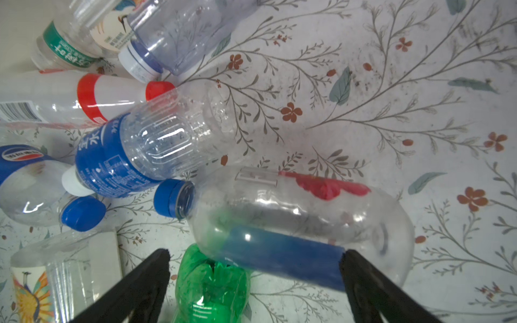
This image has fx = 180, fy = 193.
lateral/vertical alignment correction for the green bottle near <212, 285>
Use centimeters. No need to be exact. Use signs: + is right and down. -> (-3, 6)
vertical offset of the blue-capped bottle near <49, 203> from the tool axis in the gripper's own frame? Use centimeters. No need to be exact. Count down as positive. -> 4
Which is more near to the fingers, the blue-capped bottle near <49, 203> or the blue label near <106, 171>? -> blue label
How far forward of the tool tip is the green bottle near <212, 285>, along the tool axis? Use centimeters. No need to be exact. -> 2
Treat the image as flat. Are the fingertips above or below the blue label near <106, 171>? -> below
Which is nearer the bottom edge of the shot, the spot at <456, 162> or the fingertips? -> the fingertips
